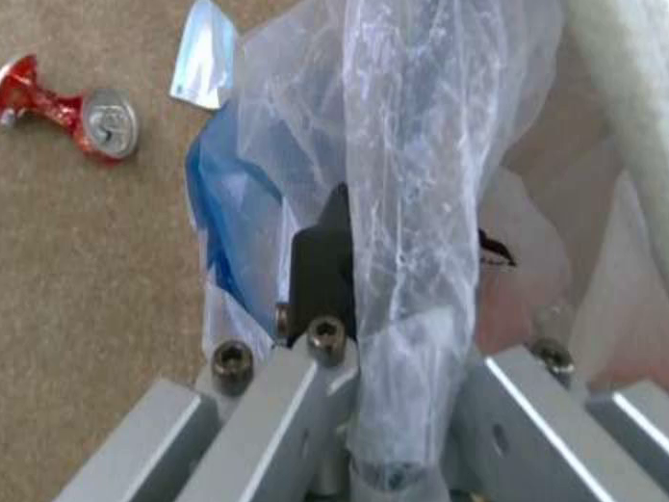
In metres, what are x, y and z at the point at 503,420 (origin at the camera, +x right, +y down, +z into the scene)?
(0.031, 0.023, 0.089)

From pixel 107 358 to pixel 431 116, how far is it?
1.239 ft

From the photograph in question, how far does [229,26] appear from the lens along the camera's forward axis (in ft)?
1.800

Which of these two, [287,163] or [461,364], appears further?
[287,163]

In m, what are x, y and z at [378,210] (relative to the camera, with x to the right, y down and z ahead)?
(0.010, -0.007, 0.103)

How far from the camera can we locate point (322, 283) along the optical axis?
0.113 metres

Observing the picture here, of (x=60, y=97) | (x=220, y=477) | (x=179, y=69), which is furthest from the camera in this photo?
(x=179, y=69)

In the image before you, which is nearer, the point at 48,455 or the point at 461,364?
the point at 461,364

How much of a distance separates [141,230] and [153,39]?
0.189 meters

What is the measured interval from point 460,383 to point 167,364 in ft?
1.205

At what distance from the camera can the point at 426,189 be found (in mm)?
102

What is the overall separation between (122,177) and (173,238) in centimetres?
6.8

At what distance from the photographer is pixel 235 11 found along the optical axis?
603mm

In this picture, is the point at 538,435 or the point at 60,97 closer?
the point at 538,435

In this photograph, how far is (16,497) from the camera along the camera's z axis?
0.344 metres

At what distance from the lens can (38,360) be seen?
0.377m

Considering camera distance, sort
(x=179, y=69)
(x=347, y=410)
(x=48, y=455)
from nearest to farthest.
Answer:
1. (x=347, y=410)
2. (x=48, y=455)
3. (x=179, y=69)

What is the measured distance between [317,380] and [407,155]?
0.041m

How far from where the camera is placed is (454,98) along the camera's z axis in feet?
0.344

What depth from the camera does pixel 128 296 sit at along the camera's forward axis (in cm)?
42.3

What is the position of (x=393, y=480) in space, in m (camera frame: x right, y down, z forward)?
(0.011, 0.033, 0.093)

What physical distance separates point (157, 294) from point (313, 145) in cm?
32.8

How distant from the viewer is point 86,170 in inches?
17.45
